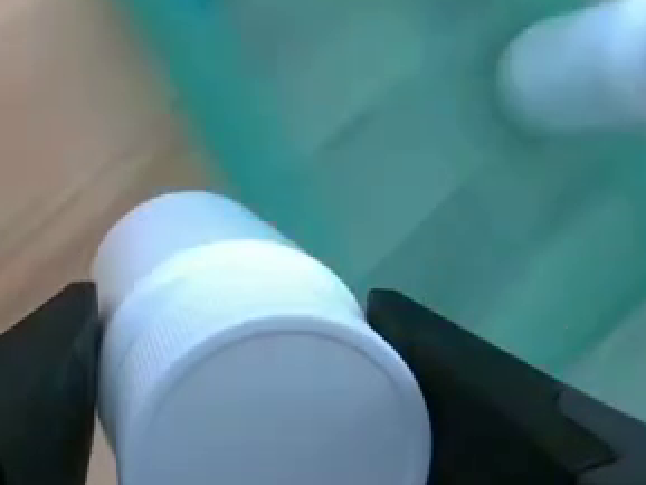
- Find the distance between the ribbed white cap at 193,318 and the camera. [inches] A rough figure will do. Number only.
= 3
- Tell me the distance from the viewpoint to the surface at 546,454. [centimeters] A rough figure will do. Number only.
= 7
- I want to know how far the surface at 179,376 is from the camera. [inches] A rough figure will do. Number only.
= 3
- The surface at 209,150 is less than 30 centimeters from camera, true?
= yes
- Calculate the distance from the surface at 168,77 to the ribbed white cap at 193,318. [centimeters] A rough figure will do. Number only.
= 16
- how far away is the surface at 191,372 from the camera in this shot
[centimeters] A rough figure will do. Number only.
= 8
